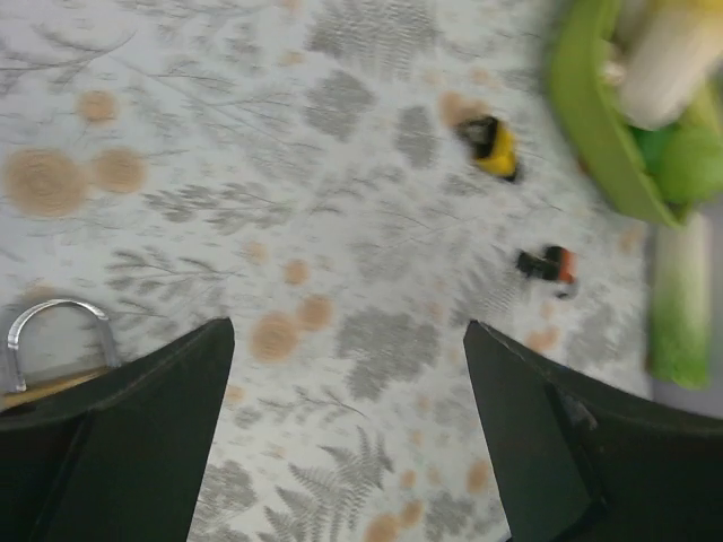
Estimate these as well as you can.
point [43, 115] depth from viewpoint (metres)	0.249
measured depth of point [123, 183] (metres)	0.276
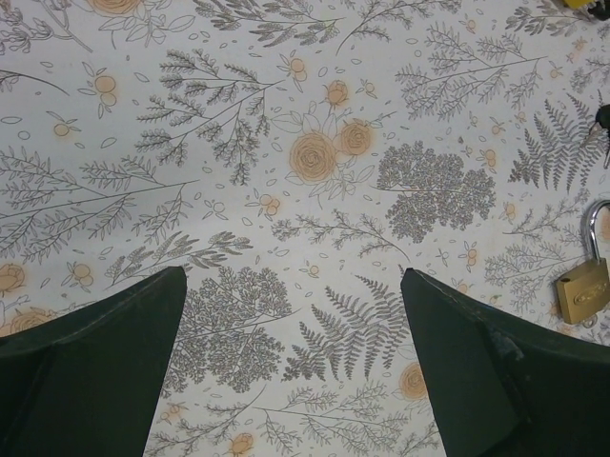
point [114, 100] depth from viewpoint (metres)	0.255
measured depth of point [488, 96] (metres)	0.344
